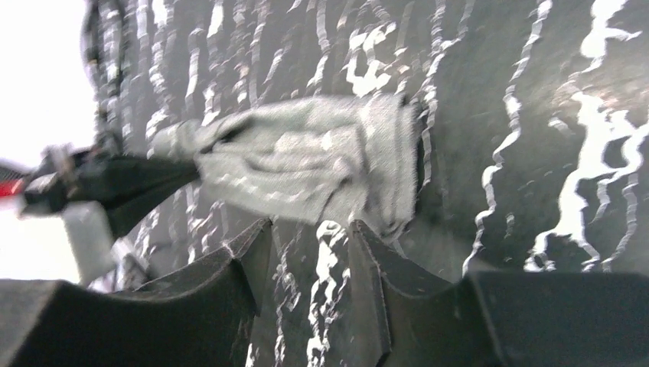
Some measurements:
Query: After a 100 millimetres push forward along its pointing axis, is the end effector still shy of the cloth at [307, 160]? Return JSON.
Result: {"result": false}
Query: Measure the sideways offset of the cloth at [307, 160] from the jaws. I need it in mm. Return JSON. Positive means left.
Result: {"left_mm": 4}
